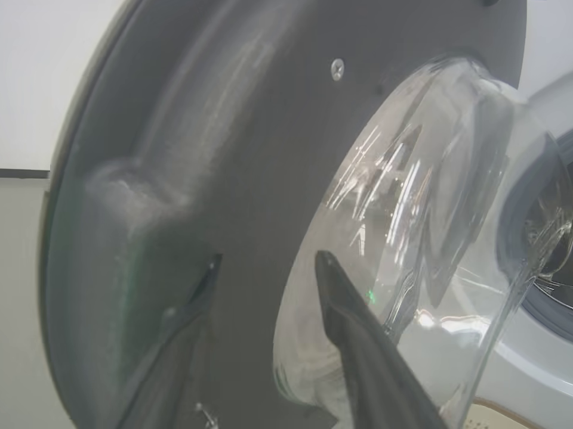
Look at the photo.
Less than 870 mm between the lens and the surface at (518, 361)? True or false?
True
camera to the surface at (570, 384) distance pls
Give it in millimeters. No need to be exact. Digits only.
415
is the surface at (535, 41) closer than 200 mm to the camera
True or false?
False
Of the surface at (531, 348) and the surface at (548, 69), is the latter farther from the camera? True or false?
False
